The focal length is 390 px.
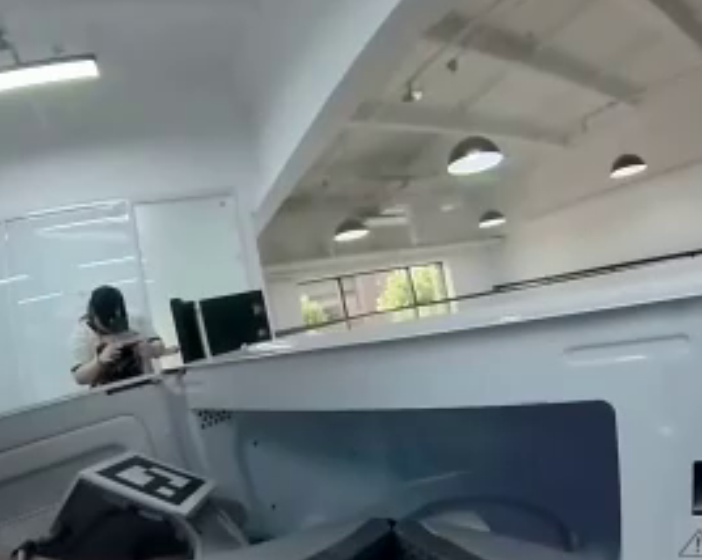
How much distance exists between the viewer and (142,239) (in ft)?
10.252

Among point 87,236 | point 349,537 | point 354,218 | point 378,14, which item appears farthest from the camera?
point 354,218

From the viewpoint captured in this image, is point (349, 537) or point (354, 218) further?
point (354, 218)

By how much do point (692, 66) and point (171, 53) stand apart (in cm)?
535.7

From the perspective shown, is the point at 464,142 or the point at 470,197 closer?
the point at 464,142

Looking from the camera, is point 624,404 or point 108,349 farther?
point 108,349

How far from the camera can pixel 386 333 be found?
0.529ft

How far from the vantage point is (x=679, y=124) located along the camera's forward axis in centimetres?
341.5

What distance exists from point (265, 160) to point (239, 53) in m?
1.074

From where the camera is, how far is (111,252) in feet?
9.951

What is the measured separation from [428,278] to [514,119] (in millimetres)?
2186

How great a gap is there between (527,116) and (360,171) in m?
2.103

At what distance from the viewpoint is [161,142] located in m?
3.192

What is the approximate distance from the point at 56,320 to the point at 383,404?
357.9 centimetres

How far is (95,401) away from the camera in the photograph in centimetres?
24.5

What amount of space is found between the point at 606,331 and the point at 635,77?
532.5 centimetres

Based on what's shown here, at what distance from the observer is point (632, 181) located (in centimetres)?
393.2

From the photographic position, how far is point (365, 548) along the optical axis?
8.5 cm

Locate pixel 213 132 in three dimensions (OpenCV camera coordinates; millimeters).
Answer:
(-1207, -1293, 3344)

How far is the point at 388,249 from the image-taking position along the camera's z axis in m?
4.888

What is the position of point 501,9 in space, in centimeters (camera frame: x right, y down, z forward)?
(118.4, -228.1, 283.2)

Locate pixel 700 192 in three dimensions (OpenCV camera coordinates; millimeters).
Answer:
(3657, -1022, 3257)

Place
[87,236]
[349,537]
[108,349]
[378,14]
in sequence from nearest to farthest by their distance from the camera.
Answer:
[349,537] → [378,14] → [108,349] → [87,236]
